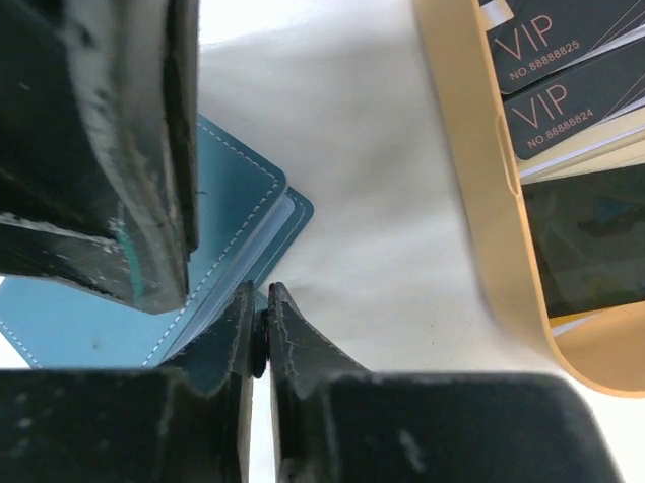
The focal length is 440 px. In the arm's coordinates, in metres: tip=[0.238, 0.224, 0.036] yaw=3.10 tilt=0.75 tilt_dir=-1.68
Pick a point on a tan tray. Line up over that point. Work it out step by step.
Tan tray: at (628, 353)
Spot straight below the gripper: (258, 276)
Offset right in the picture ≈ 0.140 m
Offset up in the picture ≈ -0.028 m
Picture right, in the arm's axes = (cos(yaw), sin(yaw)) = (cos(3.10), sin(3.10)) = (-0.999, 0.042)
Picture up, in the arm's axes = (-sin(yaw), cos(yaw)) = (-0.042, -0.999)
Move = offset right × picture right + offset up × picture up = 0.140 × (-0.999, 0.042) + (-0.028) × (-0.042, -0.999) = (-0.139, 0.034) m
New position = tip + move = (0.238, 0.224) + (-0.139, 0.034) = (0.099, 0.258) m
Distance to move = √((-0.139)² + 0.034²) = 0.143 m
Lined up already (within 0.02 m)? 0.143 ≥ 0.02, so no
